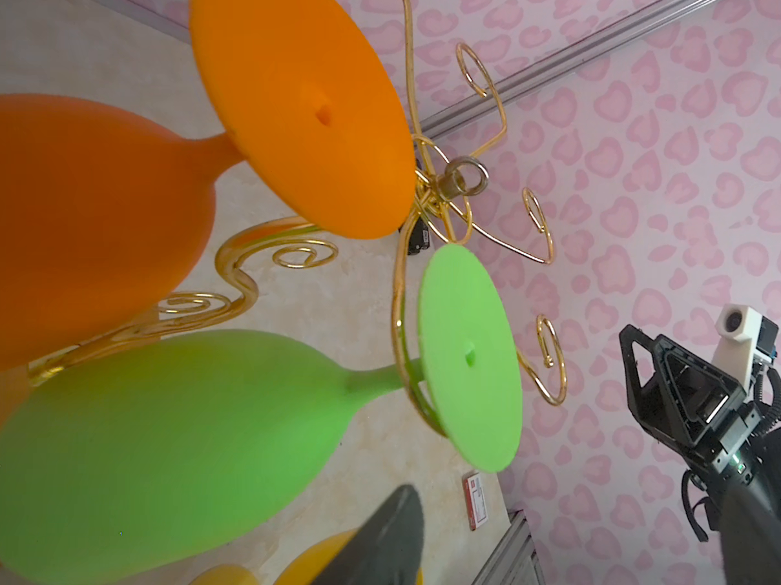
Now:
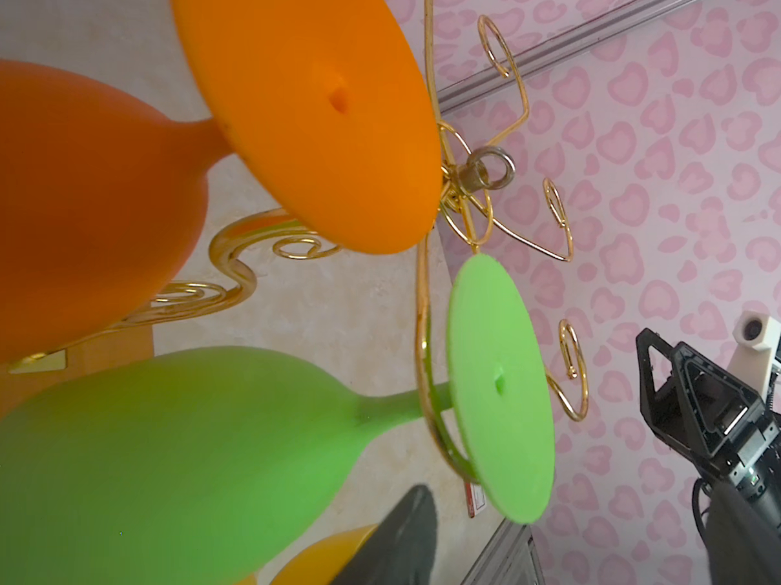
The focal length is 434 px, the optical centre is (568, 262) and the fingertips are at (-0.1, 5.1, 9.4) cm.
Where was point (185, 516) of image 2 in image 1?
[192, 483]
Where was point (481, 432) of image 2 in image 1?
[452, 397]
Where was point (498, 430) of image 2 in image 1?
[468, 397]
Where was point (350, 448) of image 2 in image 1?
[339, 415]
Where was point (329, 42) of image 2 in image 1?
[311, 66]
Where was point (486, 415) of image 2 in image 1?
[456, 383]
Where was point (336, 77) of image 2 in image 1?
[321, 97]
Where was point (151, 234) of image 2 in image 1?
[165, 232]
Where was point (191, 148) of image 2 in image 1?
[202, 160]
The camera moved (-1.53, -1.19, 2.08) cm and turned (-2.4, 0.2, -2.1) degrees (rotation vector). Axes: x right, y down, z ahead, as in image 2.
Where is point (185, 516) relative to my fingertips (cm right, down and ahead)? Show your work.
In image 1: (192, 483)
Lens distortion: small
With the camera's turn undone = (192, 483) rotated by (2.4, -0.2, 2.1) degrees = (189, 448)
Disparity in y = 448 - 516 = -68 px
Pixels from centre = 448 - 262 = 186 px
Depth = (focal length · move down - pixels from centre · move ahead) / disparity = (434 · (-1.19) - 186 · 2.08) / (-68) = (-516.46 - 386.88) / (-68) = -903.34 / (-68) = 13.3 cm
Right of the camera ≈ -11.7 cm
Down from the camera ≈ 7.3 cm
From the fingertips = (right, down, depth) - fingertips = (-11.7, 7.3, 13.3) - (-0.1, 5.1, 9.4) = (-11.6, 2.2, 3.9) cm
If I closed now, would that point be between the fingertips? no
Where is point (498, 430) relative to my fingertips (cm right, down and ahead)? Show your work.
In image 1: (468, 397)
Lens distortion: small
With the camera's turn undone = (468, 397) rotated by (2.4, -0.2, 2.1) degrees = (463, 374)
Disparity in y = 374 - 430 = -56 px
Pixels from centre = 374 - 262 = 112 px
Depth = (focal length · move down - pixels from centre · move ahead) / disparity = (434 · (-1.19) - 112 · 2.08) / (-56) = (-516.46 - 232.96) / (-56) = -749.42 / (-56) = 13.4 cm
Right of the camera ≈ -2.1 cm
Down from the camera ≈ 4.9 cm
From the fingertips = (right, down, depth) - fingertips = (-2.1, 4.9, 13.4) - (-0.1, 5.1, 9.4) = (-2.0, -0.2, 4.0) cm
If I closed now, would that point be between the fingertips? no
